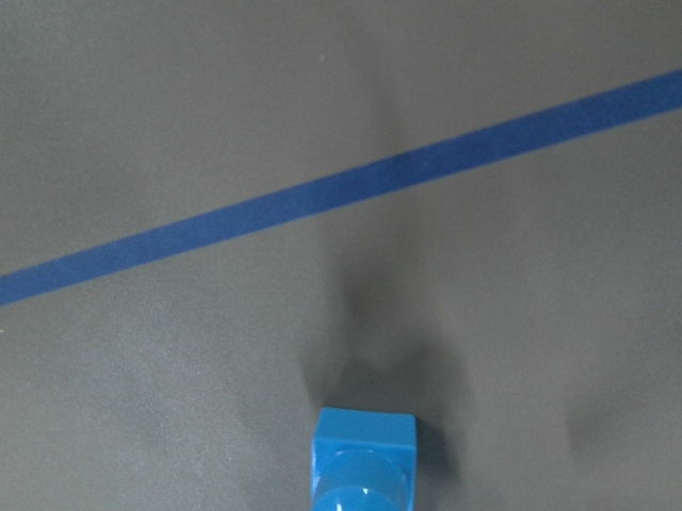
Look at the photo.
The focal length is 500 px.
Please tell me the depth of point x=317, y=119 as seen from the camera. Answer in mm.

152 mm

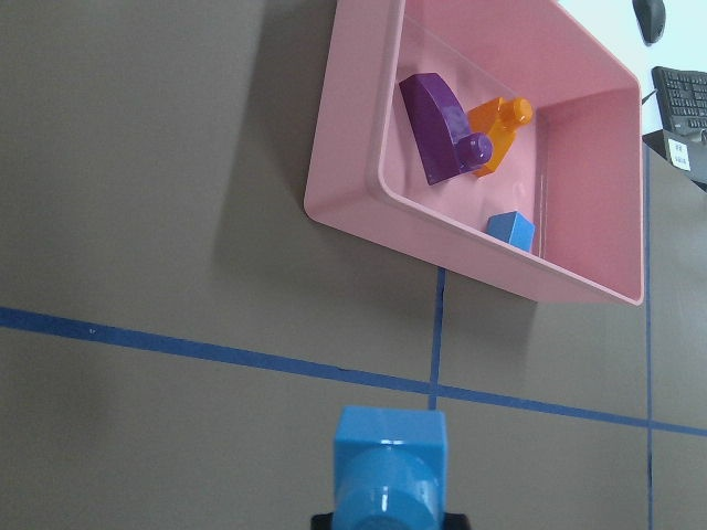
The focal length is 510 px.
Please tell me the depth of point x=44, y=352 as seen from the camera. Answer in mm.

274 mm

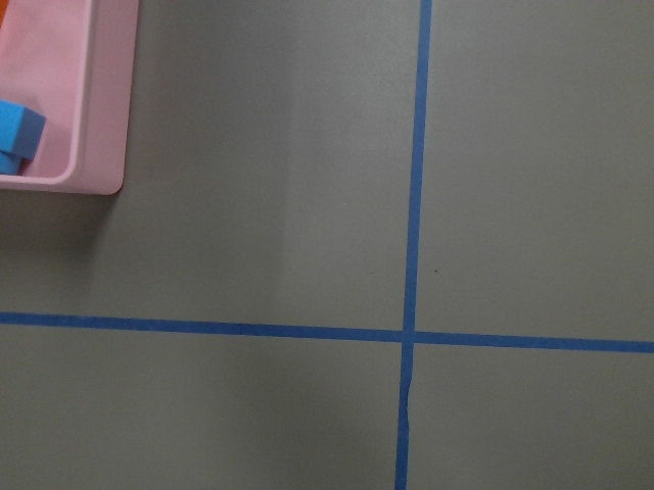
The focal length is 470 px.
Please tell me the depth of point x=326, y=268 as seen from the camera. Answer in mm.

393 mm

